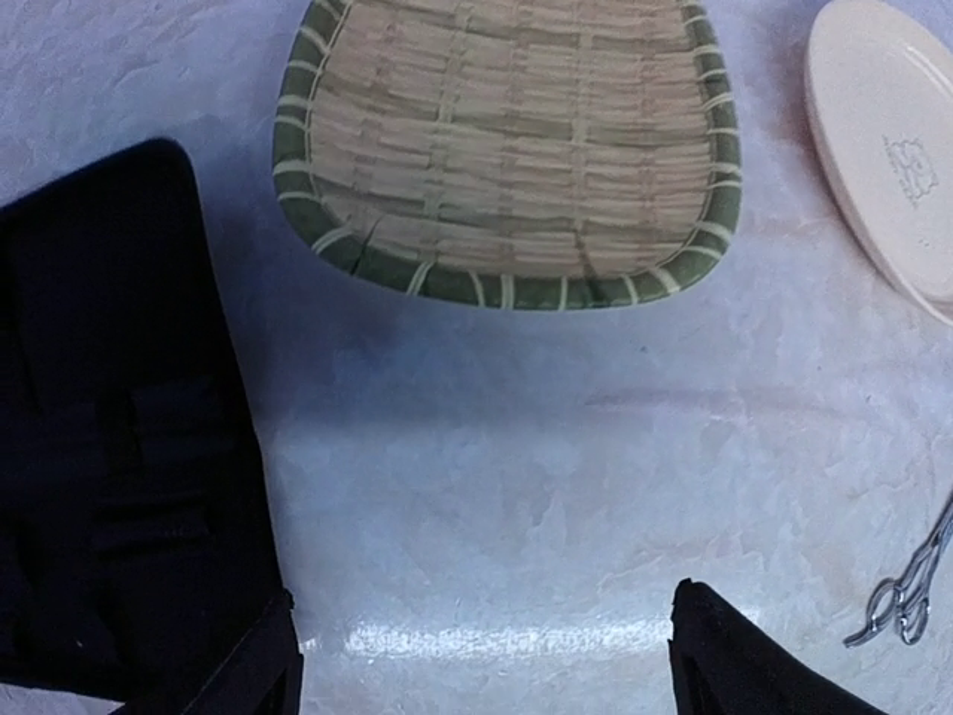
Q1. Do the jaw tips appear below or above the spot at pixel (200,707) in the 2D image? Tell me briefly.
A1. In the 2D image, the jaw tips are above the spot at pixel (200,707).

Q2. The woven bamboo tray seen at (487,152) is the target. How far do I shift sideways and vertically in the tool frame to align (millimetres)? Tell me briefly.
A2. Go 3 millimetres to the right and 74 millimetres up.

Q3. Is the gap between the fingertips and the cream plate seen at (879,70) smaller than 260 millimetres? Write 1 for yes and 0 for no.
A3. 0

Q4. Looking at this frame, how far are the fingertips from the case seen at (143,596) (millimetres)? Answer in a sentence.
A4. The Euclidean distance from the gripper fingertips to the case seen at (143,596) is 161 millimetres.

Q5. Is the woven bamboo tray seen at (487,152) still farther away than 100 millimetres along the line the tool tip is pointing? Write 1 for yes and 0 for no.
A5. 1

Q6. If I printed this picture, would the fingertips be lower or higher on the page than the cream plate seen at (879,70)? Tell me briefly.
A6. The fingertips are lower in the picture.

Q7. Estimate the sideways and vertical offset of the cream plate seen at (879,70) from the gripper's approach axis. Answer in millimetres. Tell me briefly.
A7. You'd move 236 millimetres to the right and 145 millimetres up.

